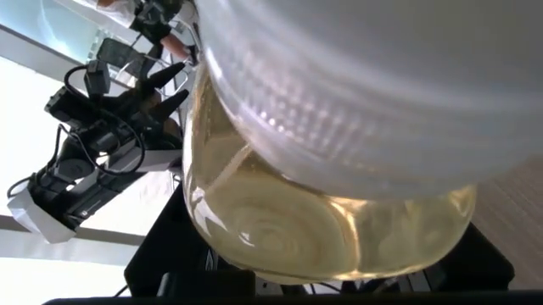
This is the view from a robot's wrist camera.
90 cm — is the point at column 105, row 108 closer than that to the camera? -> Yes
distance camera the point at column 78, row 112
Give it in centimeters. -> ~40.3 cm
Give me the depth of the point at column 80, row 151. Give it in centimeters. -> ~40.8 cm
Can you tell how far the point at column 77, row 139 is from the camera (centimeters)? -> ~40.4 cm
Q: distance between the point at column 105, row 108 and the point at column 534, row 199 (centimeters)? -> ~57.7 cm
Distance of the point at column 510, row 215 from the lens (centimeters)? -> ~31.6 cm
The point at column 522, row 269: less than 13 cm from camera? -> No
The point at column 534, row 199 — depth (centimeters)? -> ~30.8 cm
